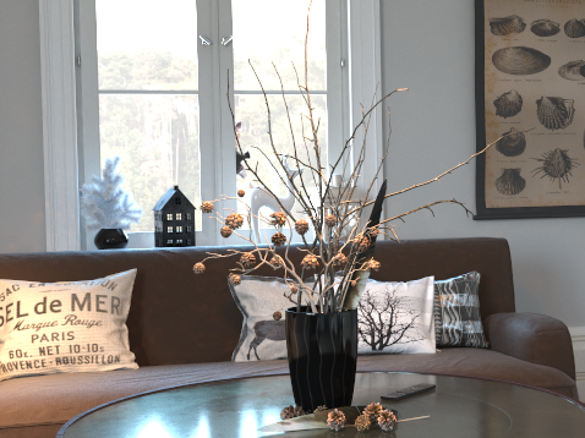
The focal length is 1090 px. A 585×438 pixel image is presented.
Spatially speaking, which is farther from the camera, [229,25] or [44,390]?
[229,25]

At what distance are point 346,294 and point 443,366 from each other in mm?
1095

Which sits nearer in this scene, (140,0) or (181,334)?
(181,334)

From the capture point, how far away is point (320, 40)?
4805 millimetres

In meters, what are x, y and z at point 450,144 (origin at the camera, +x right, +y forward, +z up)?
(0.72, 4.88, 0.34)

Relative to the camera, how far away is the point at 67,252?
406 centimetres

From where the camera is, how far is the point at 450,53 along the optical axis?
4871 mm

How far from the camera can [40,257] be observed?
4.02m

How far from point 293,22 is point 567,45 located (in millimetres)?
1272

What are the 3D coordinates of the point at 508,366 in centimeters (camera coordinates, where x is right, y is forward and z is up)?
(74, 365, -50)

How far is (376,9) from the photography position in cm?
476

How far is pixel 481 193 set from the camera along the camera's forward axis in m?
4.90

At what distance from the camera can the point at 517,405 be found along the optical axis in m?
2.73

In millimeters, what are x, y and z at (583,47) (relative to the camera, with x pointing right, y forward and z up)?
(1346, 4938, 798)

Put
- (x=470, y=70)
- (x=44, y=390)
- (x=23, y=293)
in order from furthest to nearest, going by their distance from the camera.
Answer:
(x=470, y=70) → (x=23, y=293) → (x=44, y=390)

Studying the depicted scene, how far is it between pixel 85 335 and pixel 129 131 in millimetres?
1185

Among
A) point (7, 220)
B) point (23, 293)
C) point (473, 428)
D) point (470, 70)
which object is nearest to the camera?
point (473, 428)

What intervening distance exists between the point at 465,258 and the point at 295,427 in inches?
73.8

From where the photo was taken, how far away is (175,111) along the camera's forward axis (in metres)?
4.71

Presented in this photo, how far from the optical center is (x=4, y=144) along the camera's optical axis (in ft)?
14.9

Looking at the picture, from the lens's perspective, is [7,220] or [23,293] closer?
[23,293]

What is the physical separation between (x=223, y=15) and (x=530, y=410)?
2.61 meters

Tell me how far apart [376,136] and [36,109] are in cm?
144
